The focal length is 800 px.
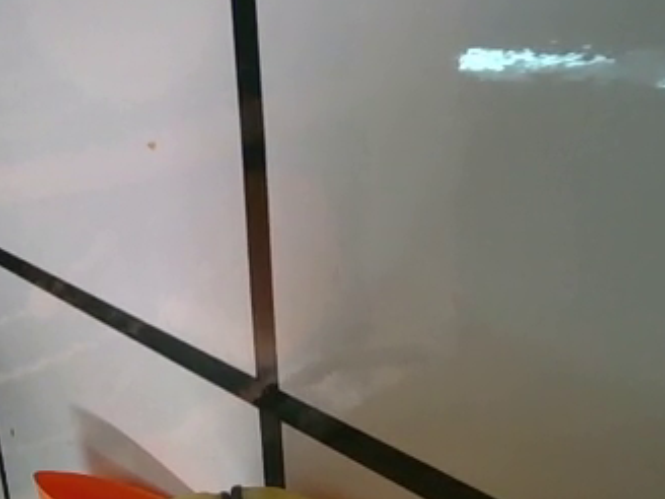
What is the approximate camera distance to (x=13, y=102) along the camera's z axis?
125 millimetres

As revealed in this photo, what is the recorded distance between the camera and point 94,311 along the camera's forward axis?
12.2cm

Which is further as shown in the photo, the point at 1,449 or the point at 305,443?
the point at 1,449

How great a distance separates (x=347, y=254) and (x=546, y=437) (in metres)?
0.024

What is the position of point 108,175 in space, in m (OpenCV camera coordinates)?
(-0.031, -0.010, 0.108)

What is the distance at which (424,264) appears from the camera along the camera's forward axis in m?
0.071

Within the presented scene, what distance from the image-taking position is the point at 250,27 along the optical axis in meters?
0.080

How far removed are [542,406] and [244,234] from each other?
0.037 meters

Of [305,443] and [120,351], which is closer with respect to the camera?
[305,443]

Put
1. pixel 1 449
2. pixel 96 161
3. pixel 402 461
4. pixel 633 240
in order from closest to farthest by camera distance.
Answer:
pixel 633 240 → pixel 402 461 → pixel 96 161 → pixel 1 449

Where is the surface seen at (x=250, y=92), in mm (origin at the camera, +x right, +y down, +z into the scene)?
(-9, -16, 82)

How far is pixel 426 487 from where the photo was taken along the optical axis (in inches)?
3.08

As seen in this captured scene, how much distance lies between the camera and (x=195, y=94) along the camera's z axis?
0.089 m

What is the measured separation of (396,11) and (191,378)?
0.058 metres

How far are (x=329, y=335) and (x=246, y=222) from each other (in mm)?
16

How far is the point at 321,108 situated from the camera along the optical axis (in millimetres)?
76

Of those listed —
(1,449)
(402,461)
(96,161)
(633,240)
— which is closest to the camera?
(633,240)

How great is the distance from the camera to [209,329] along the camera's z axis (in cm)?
9.9

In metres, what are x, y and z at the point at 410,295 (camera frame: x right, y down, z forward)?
(0.007, 0.004, 0.074)

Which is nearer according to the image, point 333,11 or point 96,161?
point 333,11

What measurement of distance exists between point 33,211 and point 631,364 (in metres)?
0.101

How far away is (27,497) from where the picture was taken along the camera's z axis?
0.169 meters

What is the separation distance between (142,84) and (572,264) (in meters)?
0.057
